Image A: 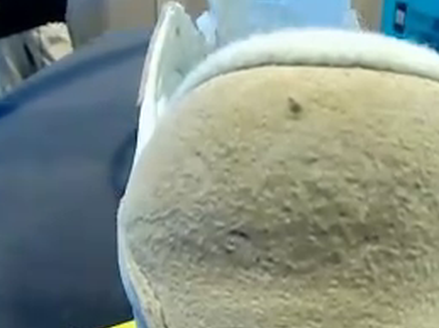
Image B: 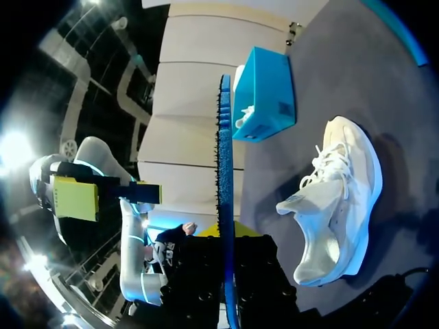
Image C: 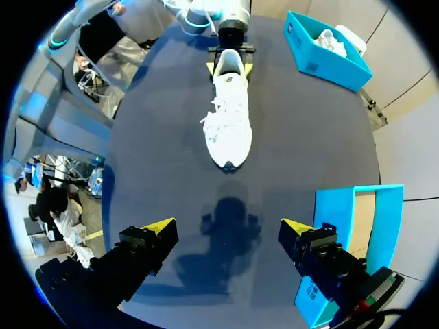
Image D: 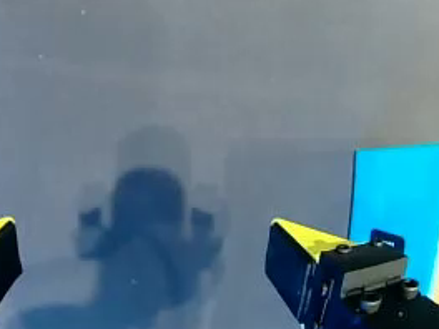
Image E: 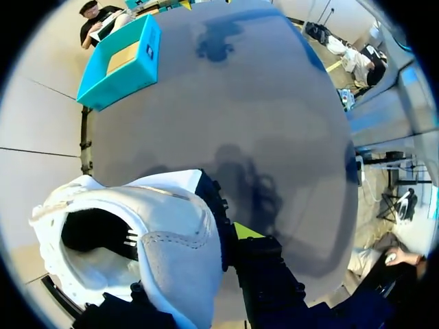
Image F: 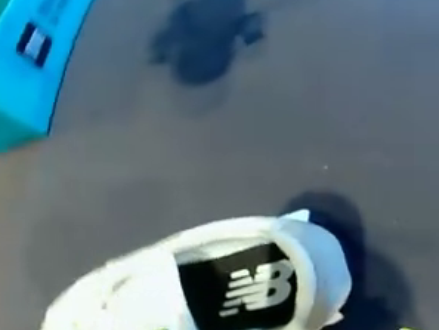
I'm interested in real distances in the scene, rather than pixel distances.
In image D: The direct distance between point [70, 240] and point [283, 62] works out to twenty-eight centimetres.
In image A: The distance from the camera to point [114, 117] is thirty-five centimetres.
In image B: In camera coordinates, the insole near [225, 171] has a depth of eight centimetres.
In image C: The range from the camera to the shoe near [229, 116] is twenty-seven centimetres.
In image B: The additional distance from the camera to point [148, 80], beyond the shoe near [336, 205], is three hundred seventy-nine centimetres.
